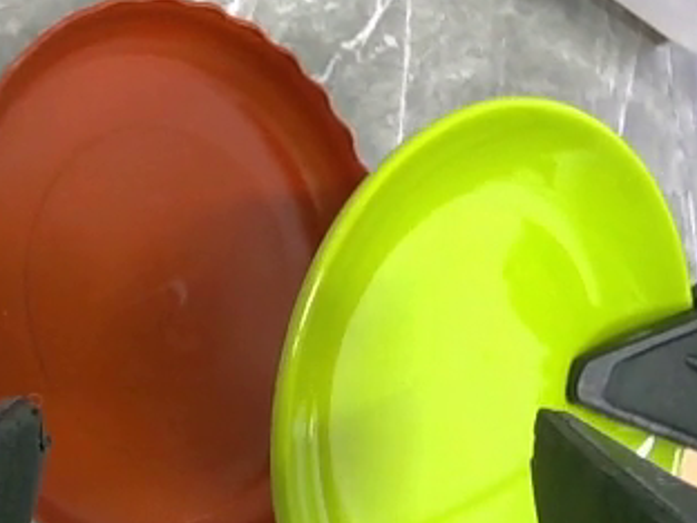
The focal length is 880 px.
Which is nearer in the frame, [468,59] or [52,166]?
[52,166]

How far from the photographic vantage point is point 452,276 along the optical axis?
222 mm

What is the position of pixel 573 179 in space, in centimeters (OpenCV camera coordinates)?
(5.9, -2.1, 23.5)

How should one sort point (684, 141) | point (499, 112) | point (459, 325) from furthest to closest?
point (684, 141) > point (459, 325) > point (499, 112)

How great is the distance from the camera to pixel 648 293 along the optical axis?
256 mm

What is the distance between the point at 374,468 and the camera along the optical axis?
0.208m

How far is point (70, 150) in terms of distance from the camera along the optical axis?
0.250 meters

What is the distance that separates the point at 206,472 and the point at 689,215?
0.487 m

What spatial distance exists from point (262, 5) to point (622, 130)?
0.319 metres

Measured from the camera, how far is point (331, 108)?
31.5 cm

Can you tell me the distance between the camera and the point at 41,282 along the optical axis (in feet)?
0.784

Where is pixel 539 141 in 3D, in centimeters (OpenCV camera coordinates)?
(4.7, -2.9, 22.2)

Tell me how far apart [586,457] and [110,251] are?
17.6 centimetres

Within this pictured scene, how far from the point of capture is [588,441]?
0.122m

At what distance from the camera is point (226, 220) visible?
0.294 m

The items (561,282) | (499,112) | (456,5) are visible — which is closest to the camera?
(499,112)

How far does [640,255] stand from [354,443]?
104 millimetres

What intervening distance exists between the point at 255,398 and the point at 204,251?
5.5 centimetres

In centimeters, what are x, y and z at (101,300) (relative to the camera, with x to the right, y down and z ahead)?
(-7.2, 1.2, 25.4)

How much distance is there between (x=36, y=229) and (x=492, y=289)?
4.92 inches

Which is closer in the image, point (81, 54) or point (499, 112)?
point (499, 112)

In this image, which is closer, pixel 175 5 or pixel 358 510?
pixel 358 510

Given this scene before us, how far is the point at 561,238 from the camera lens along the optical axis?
0.797ft
